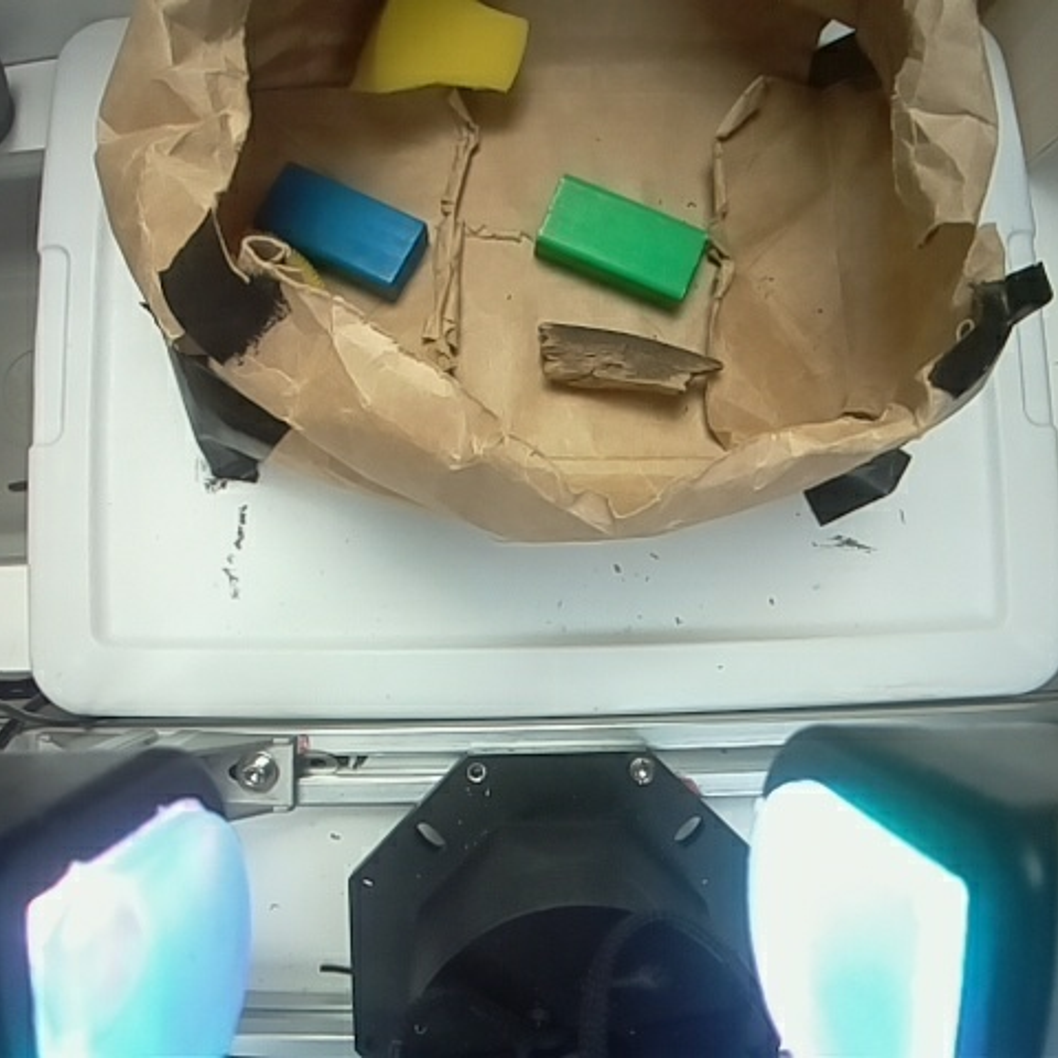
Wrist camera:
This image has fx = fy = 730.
The segment joining the green block @ column 598, row 232 and the blue block @ column 349, row 232 has a length of 95 mm.
The blue block @ column 349, row 232 has a width of 33 mm.
The green block @ column 598, row 232 measures 32 mm across.
